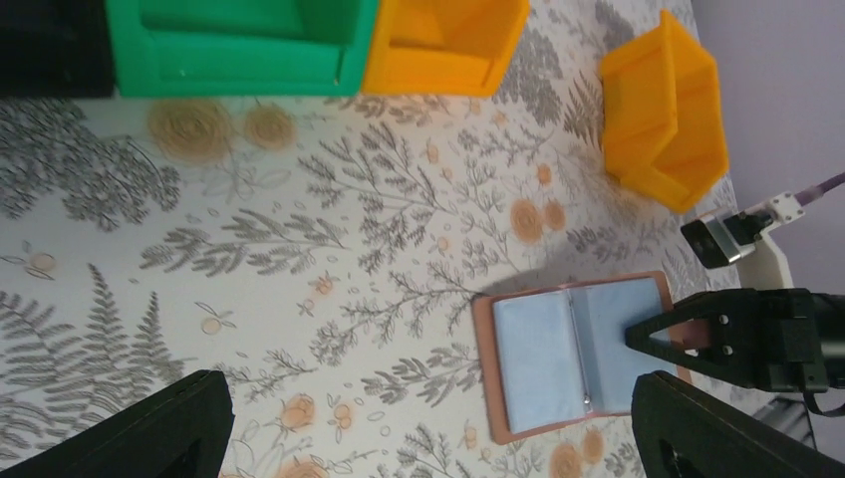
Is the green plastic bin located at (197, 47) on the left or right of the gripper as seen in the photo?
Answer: Left.
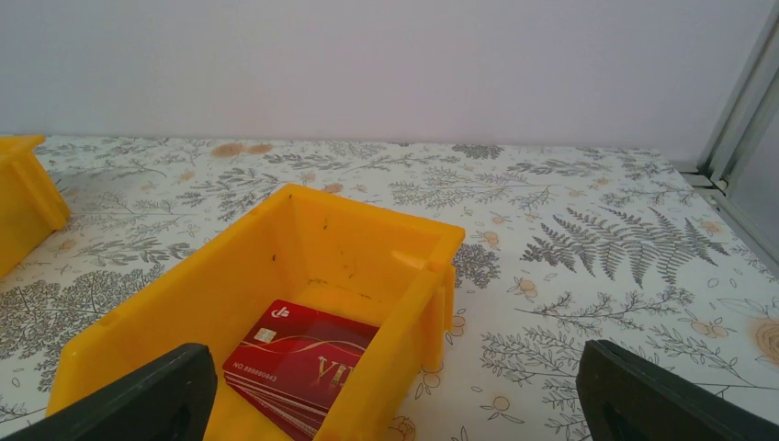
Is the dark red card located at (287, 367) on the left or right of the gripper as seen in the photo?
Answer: Left.
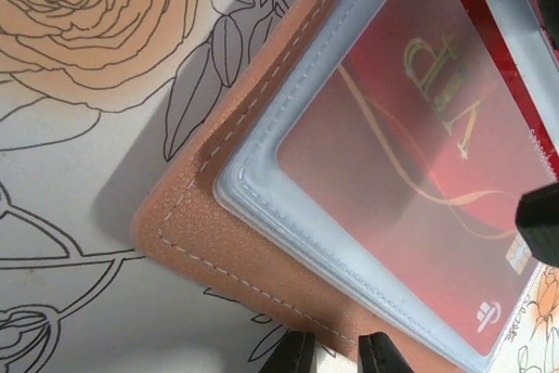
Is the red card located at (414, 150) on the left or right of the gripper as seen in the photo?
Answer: Right.
